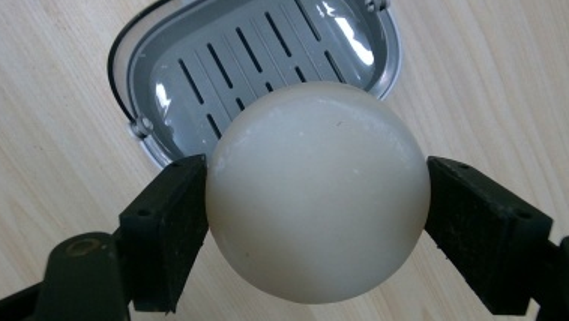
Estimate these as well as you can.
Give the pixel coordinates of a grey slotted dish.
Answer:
x=216, y=66
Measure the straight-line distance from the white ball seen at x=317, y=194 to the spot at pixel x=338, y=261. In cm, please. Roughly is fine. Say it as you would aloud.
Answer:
two centimetres
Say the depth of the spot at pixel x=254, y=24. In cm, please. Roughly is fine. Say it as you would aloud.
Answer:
eighteen centimetres
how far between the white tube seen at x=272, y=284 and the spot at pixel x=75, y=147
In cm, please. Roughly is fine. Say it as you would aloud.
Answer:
no white tube in this image
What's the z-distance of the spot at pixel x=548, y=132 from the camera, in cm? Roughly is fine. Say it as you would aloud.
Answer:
twenty-two centimetres
